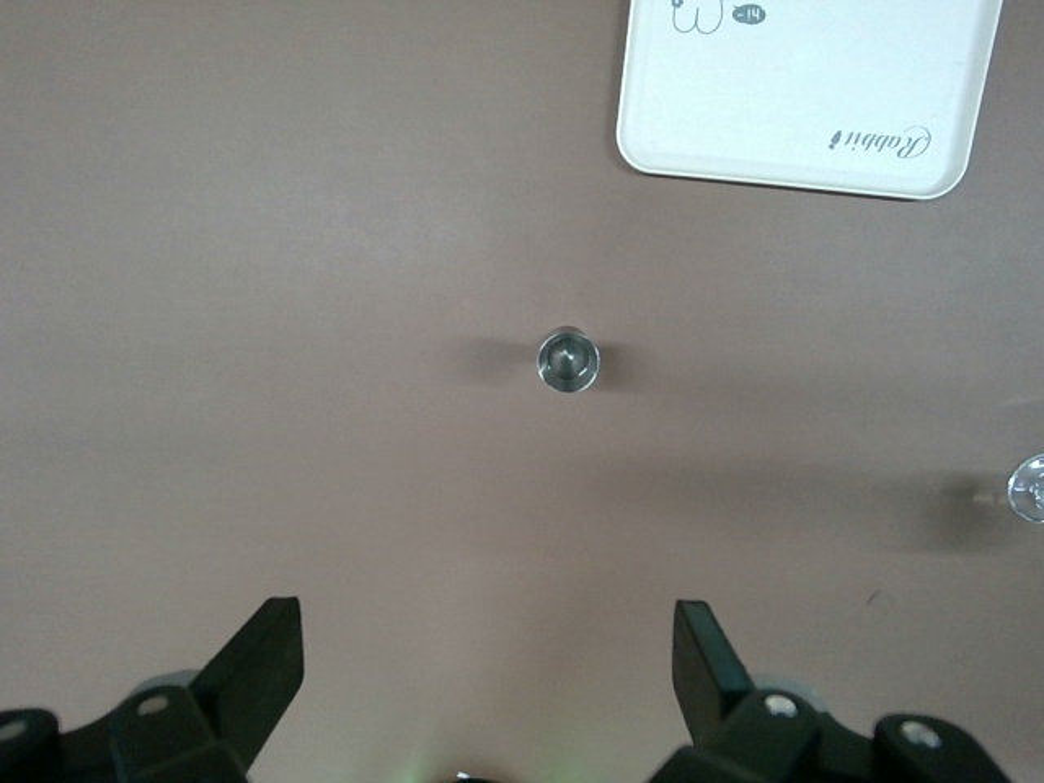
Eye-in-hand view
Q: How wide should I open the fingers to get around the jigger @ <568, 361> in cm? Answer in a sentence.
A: Side to side, the width of the jigger @ <568, 361> is about 4.8cm.
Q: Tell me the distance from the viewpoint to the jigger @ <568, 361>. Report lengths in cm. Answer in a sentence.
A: The range from the camera to the jigger @ <568, 361> is 48.3cm.
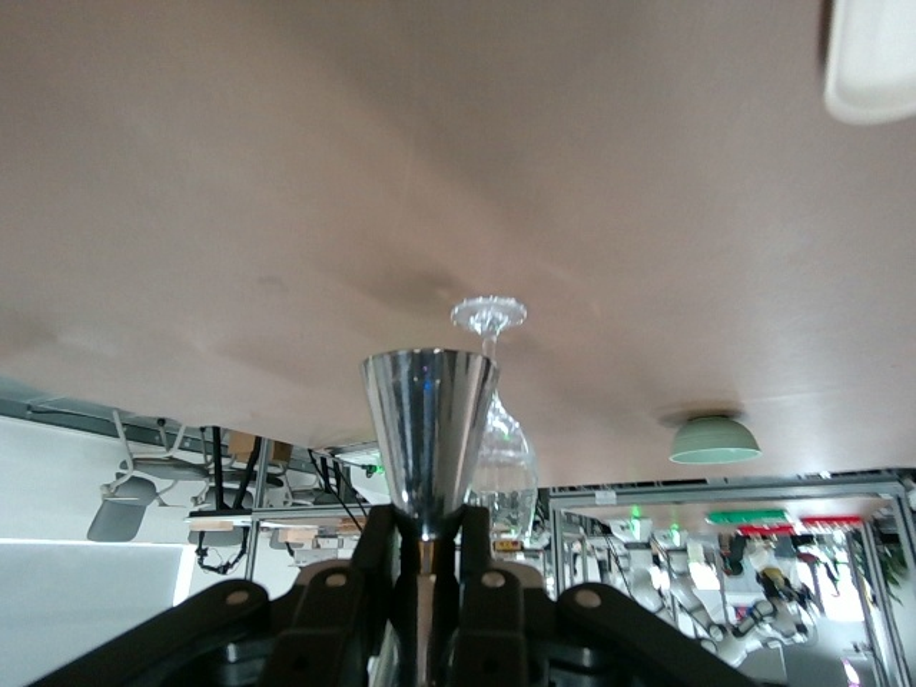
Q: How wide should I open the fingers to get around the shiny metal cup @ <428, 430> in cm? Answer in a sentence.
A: Side to side, the width of the shiny metal cup @ <428, 430> is about 2.9cm.
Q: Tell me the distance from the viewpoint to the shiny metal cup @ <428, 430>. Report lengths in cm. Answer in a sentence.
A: The range from the camera to the shiny metal cup @ <428, 430> is 14.2cm.
